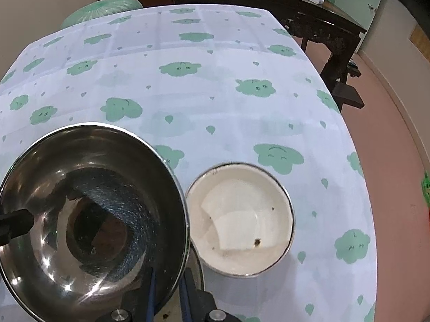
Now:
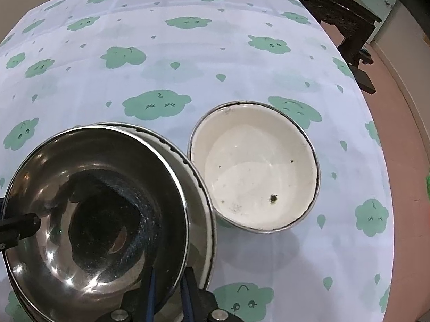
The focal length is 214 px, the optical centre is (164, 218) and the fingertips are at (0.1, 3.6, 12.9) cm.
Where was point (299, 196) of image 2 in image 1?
[279, 239]
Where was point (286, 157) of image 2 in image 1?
[269, 205]
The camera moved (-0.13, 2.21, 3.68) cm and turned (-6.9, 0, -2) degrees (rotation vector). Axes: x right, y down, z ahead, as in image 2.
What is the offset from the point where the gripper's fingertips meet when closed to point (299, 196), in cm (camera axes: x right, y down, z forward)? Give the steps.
In image 1: (279, 239)
Lens distortion: too large to triangulate
Depth ≈ 15.8 cm
Right of the camera ≈ 11.7 cm
Down from the camera ≈ -2.0 cm
Offset = (right, down, depth) - fingertips = (11.7, -2.0, 15.8) - (0.1, 3.6, 12.9) = (11.6, -5.6, 2.9) cm
Would closing now pinch that exact spot? no
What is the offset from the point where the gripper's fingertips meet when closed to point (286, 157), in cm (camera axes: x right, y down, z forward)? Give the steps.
In image 1: (269, 205)
Lens distortion: too large to triangulate
Depth ≈ 17.3 cm
Right of the camera ≈ 11.6 cm
Down from the camera ≈ -5.8 cm
Offset = (right, down, depth) - fingertips = (11.6, -5.8, 17.3) - (0.1, 3.6, 12.9) = (11.5, -9.4, 4.4) cm
Would closing now pinch that exact spot? no
